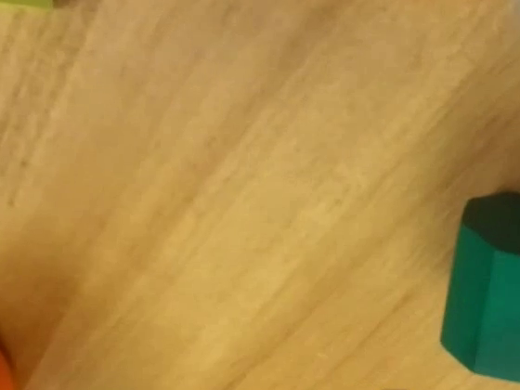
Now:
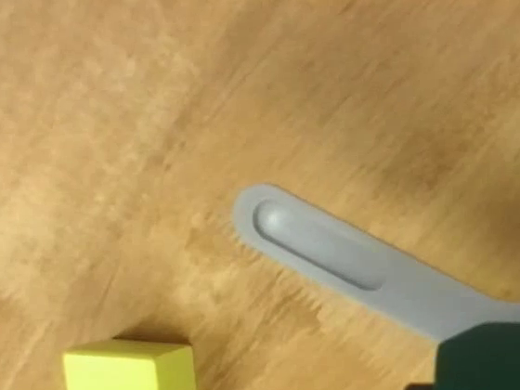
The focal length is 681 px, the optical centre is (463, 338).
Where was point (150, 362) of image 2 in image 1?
out of view
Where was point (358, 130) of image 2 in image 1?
out of view
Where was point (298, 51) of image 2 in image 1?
out of view
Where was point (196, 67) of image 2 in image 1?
out of view
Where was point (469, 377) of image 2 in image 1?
moved
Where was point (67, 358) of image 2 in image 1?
out of view
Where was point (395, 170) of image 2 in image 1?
out of view
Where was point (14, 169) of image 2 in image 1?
out of view
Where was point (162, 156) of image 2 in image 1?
out of view
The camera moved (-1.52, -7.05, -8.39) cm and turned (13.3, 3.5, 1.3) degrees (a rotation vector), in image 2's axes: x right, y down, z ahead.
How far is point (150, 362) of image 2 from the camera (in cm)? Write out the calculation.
Same point in image 1: out of view, so can't triangulate
Depth by eye ≈ 23.8 cm
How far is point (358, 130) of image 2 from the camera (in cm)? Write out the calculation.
Same point in image 1: out of view, so can't triangulate
Depth by eye ≈ 23.4 cm
